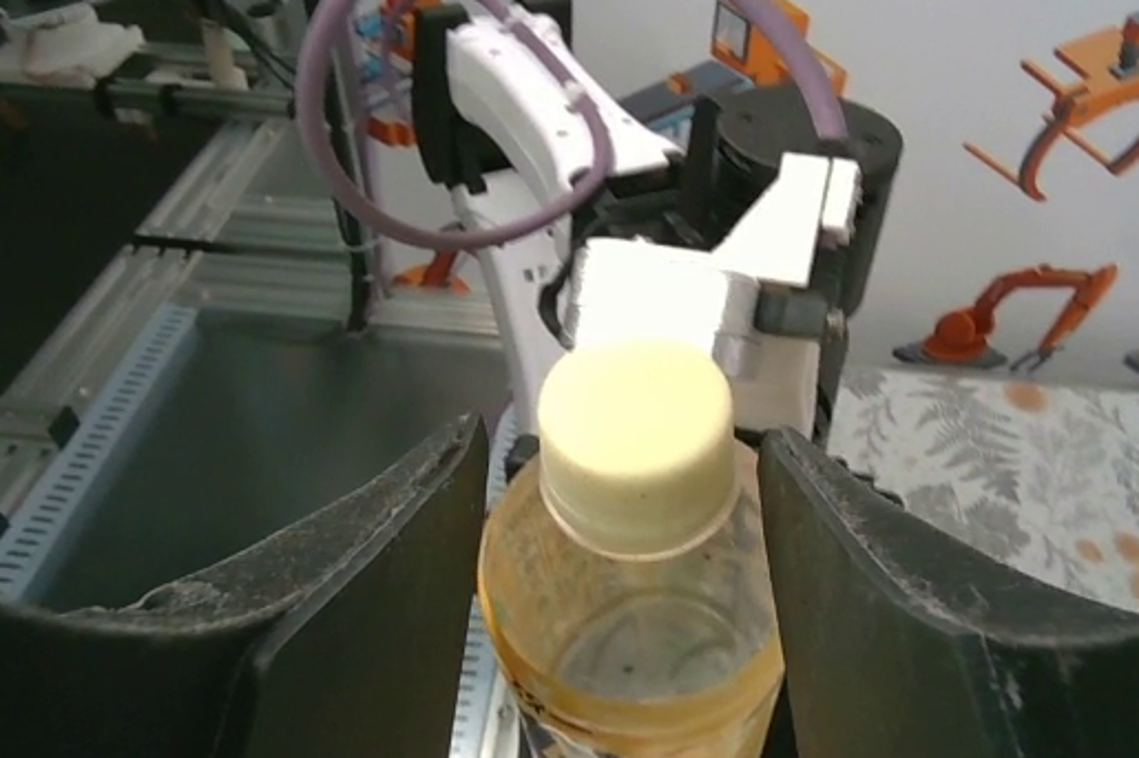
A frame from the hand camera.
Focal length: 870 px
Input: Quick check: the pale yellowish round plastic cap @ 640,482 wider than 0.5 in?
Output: yes
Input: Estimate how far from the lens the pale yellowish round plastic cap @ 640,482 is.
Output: 4.7 in
